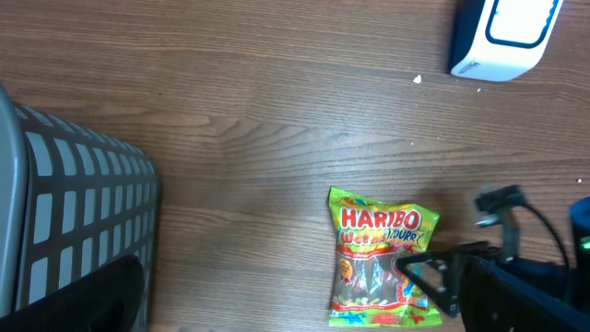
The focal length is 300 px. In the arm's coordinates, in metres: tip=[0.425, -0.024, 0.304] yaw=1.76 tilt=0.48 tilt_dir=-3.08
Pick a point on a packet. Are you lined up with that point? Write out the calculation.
Packet: pixel (383, 231)
Spot straight below the gripper: (280, 196)
Gap right in the picture: about 0.134 m
Gap up in the picture: about -0.042 m
Picture right, in the arm's axes = (cos(yaw), sin(yaw)) = (cos(1.76), sin(1.76)) = (-0.188, 0.982)
Picture up, in the arm's axes = (-sin(yaw), cos(yaw)) = (-0.982, -0.188)
Move = gap right * picture right + gap up * picture up = 0.134 * (-0.188, 0.982) + (-0.042) * (-0.982, -0.188) = (0.016, 0.139) m
Target = tip + move = (0.425, -0.024) + (0.016, 0.139) = (0.441, 0.115) m
Length of the move = sqrt(0.016^2 + 0.139^2) = 0.140 m
Lined up (within 0.02 m)? 0.140 >= 0.02, so no
